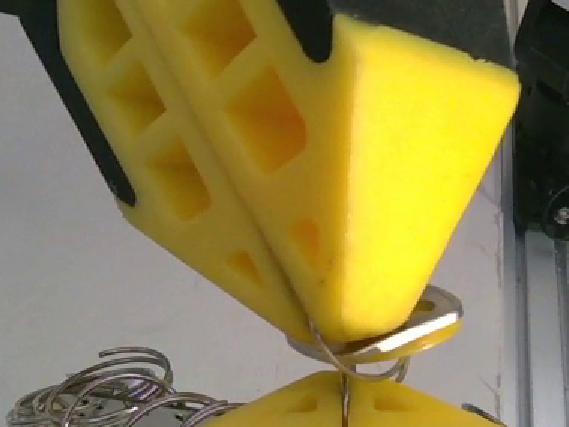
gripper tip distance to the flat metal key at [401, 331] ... 2.4 cm
